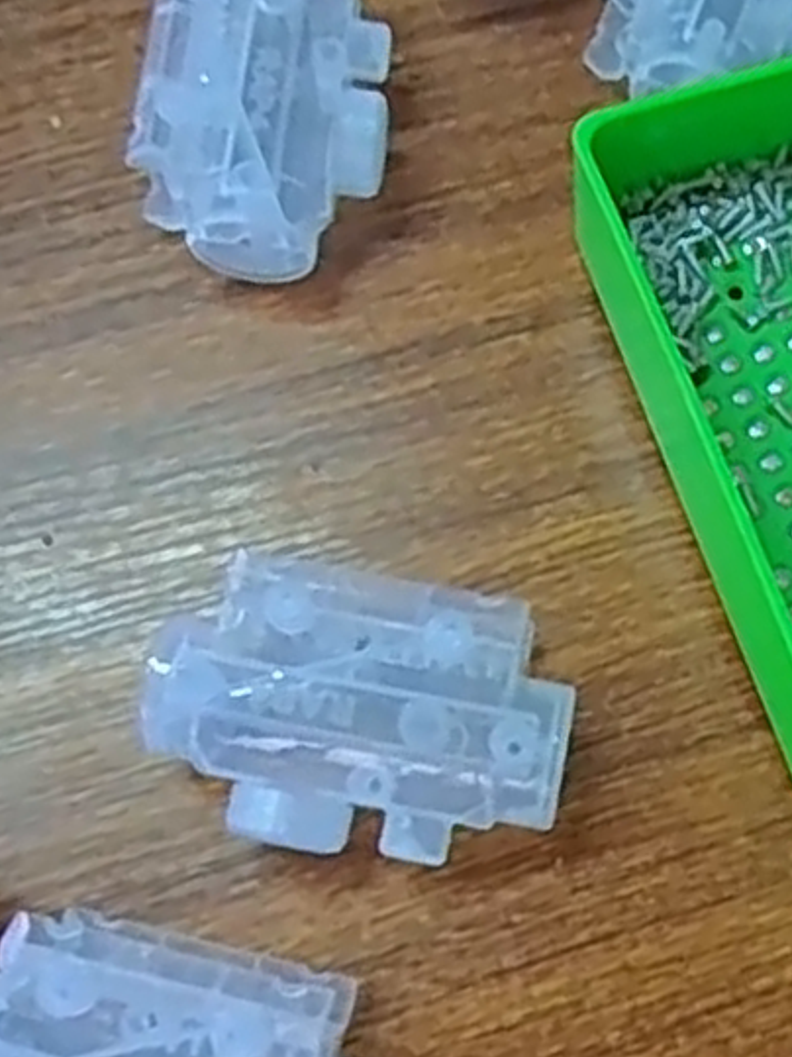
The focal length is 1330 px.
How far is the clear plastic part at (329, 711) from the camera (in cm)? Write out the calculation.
Endpoints: (143, 676), (566, 757)
Actual span: about 7.3 cm
Span in the image = sqrt((566 - 143)^2 + (757 - 676)^2) = 431 px
Depth = focal length * actual span / span in the image = 1330 * 7.3 / 431 = 22.5 cm
